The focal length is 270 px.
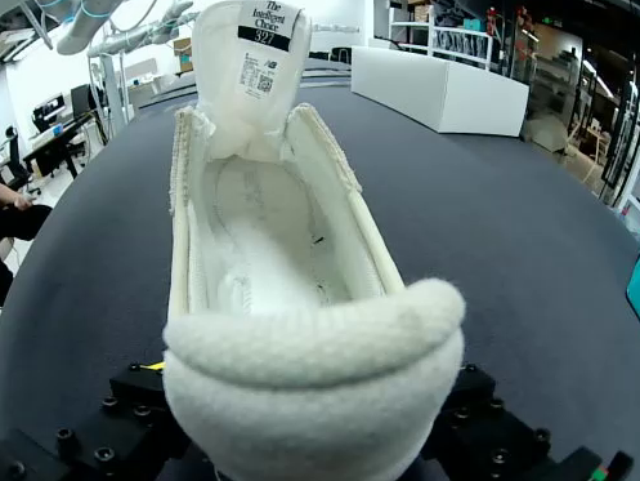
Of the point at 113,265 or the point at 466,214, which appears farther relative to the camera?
the point at 466,214

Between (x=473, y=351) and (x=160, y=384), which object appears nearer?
(x=160, y=384)

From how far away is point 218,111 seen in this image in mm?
135

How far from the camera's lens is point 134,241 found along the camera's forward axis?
212 millimetres

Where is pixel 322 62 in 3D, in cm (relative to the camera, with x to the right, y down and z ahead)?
(3.9, -134.0, 172.2)

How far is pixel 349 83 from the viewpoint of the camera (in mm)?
839

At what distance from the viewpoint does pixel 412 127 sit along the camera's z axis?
0.454 meters

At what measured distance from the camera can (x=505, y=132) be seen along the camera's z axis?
0.486 metres

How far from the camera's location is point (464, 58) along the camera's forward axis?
253.8 cm

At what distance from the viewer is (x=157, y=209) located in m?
0.250

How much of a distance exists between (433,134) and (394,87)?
0.171m

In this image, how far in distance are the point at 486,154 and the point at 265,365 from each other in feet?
1.594

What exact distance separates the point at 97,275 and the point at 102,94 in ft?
6.850

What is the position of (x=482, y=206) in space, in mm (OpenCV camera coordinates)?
(180, -39, 260)

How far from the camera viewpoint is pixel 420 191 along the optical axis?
27.6 cm

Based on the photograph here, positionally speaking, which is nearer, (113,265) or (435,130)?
(113,265)

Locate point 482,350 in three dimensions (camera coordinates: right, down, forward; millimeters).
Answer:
(104, 67, 139)

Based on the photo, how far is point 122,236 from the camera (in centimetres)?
21.8

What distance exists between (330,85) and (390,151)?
57.9 centimetres

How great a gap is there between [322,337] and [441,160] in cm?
36.8

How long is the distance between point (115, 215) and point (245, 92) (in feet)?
0.760

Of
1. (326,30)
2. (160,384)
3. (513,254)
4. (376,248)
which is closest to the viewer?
(160,384)

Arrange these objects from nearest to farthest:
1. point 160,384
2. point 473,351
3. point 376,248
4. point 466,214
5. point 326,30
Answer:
point 160,384 < point 376,248 < point 473,351 < point 466,214 < point 326,30
